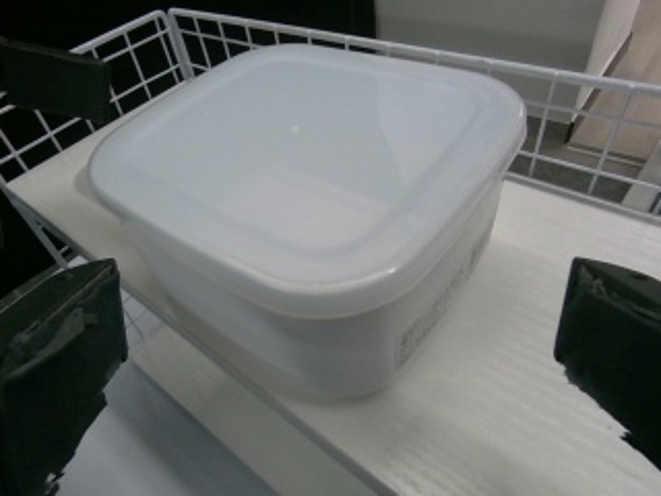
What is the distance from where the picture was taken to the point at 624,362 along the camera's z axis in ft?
0.25

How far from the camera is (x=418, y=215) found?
11.2 centimetres

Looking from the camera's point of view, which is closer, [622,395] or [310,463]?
[622,395]

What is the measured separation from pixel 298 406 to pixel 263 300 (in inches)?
2.27

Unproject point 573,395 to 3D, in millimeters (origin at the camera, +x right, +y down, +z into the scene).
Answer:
(74, 45, 142)

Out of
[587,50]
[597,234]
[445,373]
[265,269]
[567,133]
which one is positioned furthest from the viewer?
[567,133]

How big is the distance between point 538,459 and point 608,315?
0.241 feet

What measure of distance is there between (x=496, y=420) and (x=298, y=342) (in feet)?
0.22

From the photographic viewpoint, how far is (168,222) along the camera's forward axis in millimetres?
122

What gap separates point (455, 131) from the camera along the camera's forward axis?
0.450ft

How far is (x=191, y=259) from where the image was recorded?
11.7cm

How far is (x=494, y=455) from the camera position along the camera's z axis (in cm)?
13.2

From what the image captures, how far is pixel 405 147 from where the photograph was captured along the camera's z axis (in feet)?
0.44

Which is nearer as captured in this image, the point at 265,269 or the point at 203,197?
the point at 265,269

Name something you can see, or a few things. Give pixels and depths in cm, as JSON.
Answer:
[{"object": "container", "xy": [308, 176], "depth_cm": 13.0}, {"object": "white wooden board", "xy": [525, 342], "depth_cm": 15.6}]

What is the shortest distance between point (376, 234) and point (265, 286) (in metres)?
0.03

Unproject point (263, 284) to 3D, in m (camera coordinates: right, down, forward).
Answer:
(-0.016, 0.008, 0.104)

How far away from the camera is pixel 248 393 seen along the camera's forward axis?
13.87 inches
